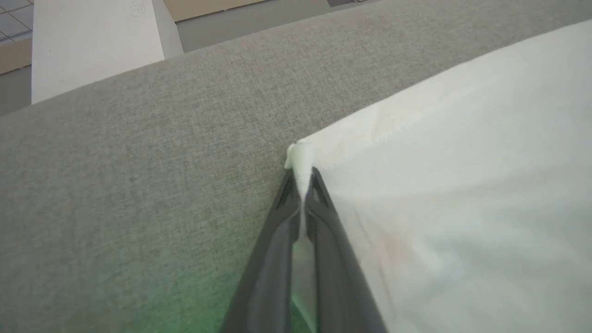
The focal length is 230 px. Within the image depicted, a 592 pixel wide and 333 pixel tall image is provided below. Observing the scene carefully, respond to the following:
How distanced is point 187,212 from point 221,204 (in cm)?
1.4

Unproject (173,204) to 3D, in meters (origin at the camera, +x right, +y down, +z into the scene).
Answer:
(-0.050, 0.019, 0.094)

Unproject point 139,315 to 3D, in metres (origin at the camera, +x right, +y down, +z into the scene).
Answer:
(-0.058, 0.059, 0.082)

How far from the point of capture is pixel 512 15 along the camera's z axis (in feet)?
0.451

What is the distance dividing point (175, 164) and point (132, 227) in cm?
3.0

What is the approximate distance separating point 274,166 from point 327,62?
0.207 feet

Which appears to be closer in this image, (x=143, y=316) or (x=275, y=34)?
(x=143, y=316)

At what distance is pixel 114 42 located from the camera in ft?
1.209

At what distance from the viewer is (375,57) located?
0.399 ft

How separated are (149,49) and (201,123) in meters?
0.355

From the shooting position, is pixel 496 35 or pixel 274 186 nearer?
pixel 274 186

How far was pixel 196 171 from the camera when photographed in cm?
9.8

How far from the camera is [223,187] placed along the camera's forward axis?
0.096 metres

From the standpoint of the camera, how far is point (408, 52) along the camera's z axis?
0.123m

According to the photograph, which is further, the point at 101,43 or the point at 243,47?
the point at 101,43

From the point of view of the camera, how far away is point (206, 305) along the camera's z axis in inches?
3.29

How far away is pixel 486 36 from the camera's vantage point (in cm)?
12.9
